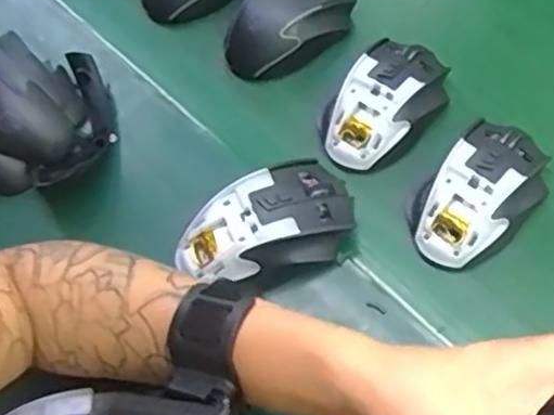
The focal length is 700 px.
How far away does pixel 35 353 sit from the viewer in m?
0.39

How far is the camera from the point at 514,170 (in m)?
0.45

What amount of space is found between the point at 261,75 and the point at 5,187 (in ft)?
0.66

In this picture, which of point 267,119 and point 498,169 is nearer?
point 498,169

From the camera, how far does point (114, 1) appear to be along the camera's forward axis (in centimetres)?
62.7

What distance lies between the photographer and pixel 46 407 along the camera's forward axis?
41.2 cm

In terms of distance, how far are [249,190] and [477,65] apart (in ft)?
0.79

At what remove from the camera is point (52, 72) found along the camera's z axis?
55.1cm

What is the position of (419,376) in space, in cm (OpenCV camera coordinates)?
(5.7, 6.7, 28.0)

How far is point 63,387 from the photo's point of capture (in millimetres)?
416

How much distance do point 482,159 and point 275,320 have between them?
20.8cm

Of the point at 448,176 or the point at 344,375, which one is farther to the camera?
the point at 448,176

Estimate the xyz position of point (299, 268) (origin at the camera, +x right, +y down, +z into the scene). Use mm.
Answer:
(16, 38, 458)

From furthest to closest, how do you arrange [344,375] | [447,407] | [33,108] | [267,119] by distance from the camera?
[267,119], [33,108], [344,375], [447,407]

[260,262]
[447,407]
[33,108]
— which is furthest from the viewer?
[33,108]

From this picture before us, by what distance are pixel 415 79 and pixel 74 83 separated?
25.1 centimetres

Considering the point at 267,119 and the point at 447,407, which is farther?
the point at 267,119

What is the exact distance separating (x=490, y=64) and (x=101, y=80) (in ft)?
1.03

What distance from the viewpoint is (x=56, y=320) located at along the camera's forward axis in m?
0.38

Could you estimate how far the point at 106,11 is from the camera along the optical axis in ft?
2.06

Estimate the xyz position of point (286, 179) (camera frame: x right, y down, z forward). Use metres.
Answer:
(0.007, -0.019, 0.467)

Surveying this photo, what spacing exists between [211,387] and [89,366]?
0.273ft

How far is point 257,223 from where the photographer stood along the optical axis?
0.45 m
